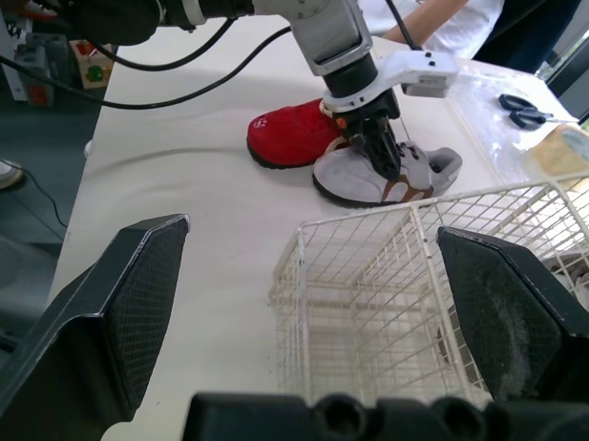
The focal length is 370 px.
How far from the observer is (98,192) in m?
0.32

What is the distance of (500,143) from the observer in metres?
0.51

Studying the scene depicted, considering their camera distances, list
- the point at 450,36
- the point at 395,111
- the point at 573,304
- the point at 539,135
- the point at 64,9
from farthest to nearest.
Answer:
the point at 450,36 → the point at 539,135 → the point at 395,111 → the point at 64,9 → the point at 573,304

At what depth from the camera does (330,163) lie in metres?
0.38

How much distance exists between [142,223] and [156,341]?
27 millimetres

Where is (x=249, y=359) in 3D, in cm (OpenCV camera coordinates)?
(-3.2, 10.0, 26.5)

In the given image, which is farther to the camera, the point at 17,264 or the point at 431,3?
the point at 431,3

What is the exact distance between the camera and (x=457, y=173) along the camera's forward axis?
1.380 feet

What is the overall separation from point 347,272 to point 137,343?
268 mm

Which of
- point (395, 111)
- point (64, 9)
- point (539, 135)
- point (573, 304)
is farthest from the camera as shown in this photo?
point (539, 135)

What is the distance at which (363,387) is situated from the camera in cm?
27.0

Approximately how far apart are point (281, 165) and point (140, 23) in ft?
0.59

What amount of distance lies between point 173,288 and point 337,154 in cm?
31.5

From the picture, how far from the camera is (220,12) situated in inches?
11.19

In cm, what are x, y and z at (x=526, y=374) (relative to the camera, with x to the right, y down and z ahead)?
(4.2, 2.8, 6.6)

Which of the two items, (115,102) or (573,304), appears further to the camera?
(115,102)

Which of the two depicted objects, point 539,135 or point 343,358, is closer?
point 343,358

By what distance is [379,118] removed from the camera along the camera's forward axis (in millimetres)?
346

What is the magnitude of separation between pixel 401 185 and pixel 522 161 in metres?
0.24

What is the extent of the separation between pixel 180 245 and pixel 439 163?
38.8 centimetres

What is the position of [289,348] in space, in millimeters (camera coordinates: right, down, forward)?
(-4, 96, 275)

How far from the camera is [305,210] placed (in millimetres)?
357

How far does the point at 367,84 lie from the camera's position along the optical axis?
330 mm
